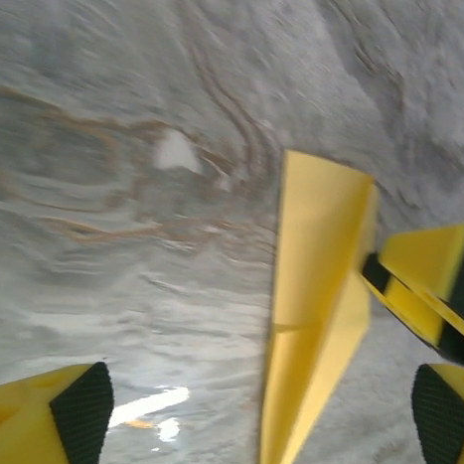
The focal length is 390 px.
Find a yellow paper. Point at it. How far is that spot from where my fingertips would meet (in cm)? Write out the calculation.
Where the fingertips would meet: at (261, 385), depth ≈ 9.3 cm
Yellow paper: at (329, 199), depth ≈ 23.7 cm
Ahead = object depth - fingertip depth = 23.7 - 9.3 = 14.4 cm
Right of the fingertips ≈ 4.3 cm
Down from the fingertips ≈ -5.9 cm
Straight-line distance = √(ahead² + right² + down²) = √(14.4² + 4.3² + (-5.9)²) = 16.1 cm
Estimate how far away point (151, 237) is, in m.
0.160
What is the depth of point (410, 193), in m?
0.307
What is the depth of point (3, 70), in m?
0.124
